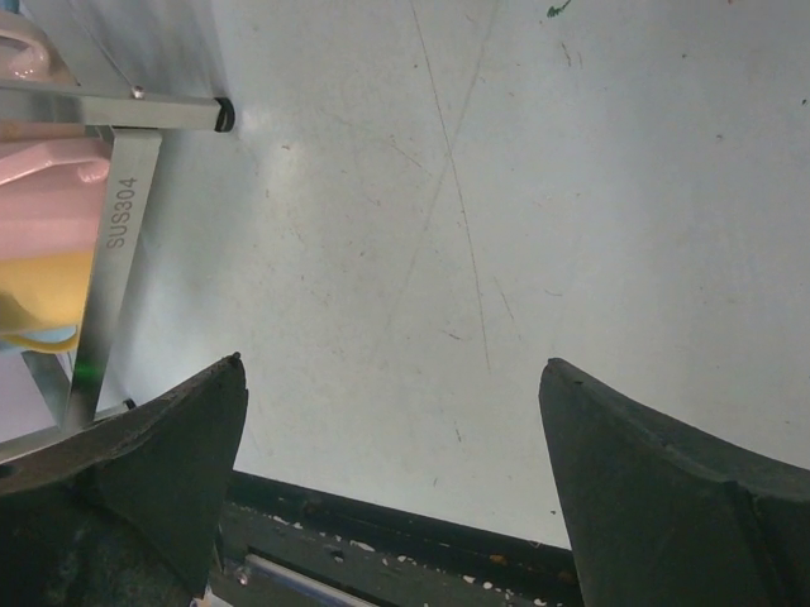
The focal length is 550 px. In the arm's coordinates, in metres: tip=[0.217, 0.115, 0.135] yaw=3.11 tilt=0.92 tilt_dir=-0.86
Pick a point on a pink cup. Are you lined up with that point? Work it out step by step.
Pink cup: at (8, 196)
Spot straight below the gripper: (583, 284)
Offset right in the image ≈ -0.317 m
Offset up in the image ≈ 0.031 m
Image right, in the arm's axes = (cos(yaw), sin(yaw)) = (cos(3.11), sin(3.11)) = (-1.000, 0.032)
Image up, in the arm's axes = (-sin(yaw), cos(yaw)) = (-0.032, -1.000)
Move = offset right × image right + offset up × image up = -0.317 × (-1.000, 0.032) + 0.031 × (-0.032, -1.000) = (0.316, -0.041) m
Goal = tip + move = (0.217, 0.115) + (0.316, -0.041) = (0.533, 0.074) m
Length of the move = √(0.316² + (-0.041)²) = 0.319 m
Lined up (within 0.02 m)? 0.319 ≥ 0.02, so no
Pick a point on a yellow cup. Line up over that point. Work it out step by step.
Yellow cup: at (37, 287)
Spot straight below the gripper: (583, 284)
Offset right in the image ≈ -0.366 m
Offset up in the image ≈ -0.039 m
Image right, in the arm's axes = (cos(yaw), sin(yaw)) = (cos(3.11), sin(3.11)) = (-1.000, 0.032)
Image up, in the arm's axes = (-sin(yaw), cos(yaw)) = (-0.032, -1.000)
Move = offset right × image right + offset up × image up = -0.366 × (-1.000, 0.032) + (-0.039) × (-0.032, -1.000) = (0.367, 0.027) m
Goal = tip + move = (0.217, 0.115) + (0.367, 0.027) = (0.584, 0.142) m
Length of the move = √(0.367² + 0.027²) = 0.368 m
Already lined up (within 0.02 m)? 0.368 ≥ 0.02, so no
